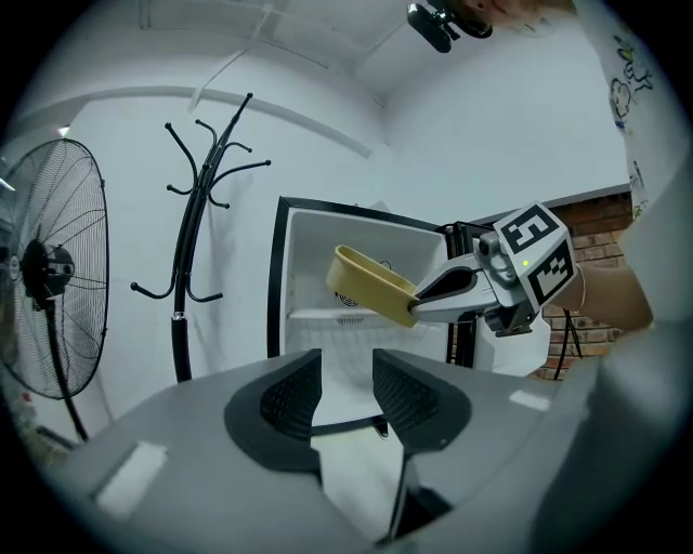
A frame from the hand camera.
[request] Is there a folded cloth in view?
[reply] no
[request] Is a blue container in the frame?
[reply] no
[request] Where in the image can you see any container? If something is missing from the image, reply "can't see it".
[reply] (369, 284)
